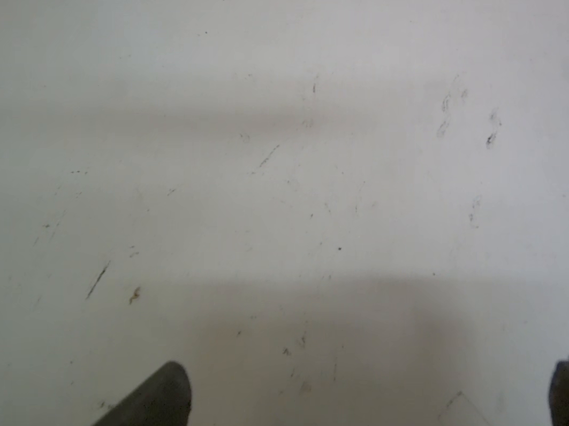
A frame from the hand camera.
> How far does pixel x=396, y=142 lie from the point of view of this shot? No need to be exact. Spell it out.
One hundred sixty-nine millimetres.
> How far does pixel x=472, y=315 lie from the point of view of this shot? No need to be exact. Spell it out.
One hundred thirty millimetres.
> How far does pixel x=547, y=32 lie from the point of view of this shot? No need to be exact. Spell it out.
One hundred eighty millimetres.
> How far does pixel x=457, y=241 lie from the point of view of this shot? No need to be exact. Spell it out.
One hundred forty-two millimetres.
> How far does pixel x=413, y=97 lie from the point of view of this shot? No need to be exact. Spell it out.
One hundred seventy-eight millimetres.
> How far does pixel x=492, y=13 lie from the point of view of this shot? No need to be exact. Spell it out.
One hundred ninety-five millimetres.
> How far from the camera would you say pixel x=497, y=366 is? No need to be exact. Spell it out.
One hundred twenty-one millimetres.
